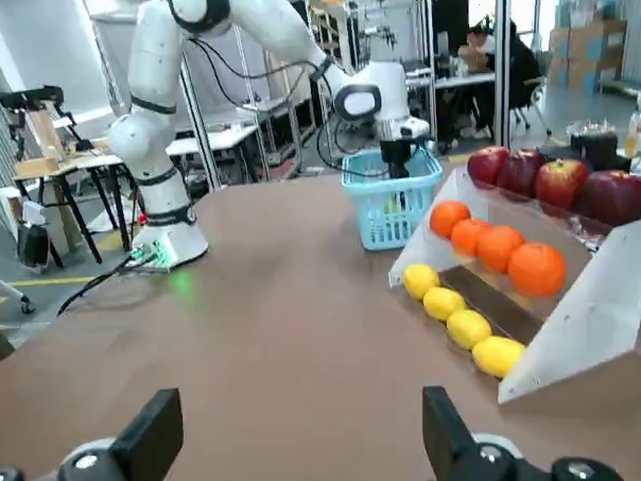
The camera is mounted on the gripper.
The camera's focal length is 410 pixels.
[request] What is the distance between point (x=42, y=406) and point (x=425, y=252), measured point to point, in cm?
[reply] 72.0 cm
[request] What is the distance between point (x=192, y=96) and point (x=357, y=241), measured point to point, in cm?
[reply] 100.0 cm
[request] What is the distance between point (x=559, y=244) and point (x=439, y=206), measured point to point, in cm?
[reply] 24.1 cm
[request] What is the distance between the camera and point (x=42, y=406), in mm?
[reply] 674 mm
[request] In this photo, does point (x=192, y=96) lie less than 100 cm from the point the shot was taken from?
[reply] no
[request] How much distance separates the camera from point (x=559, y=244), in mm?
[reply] 575 mm
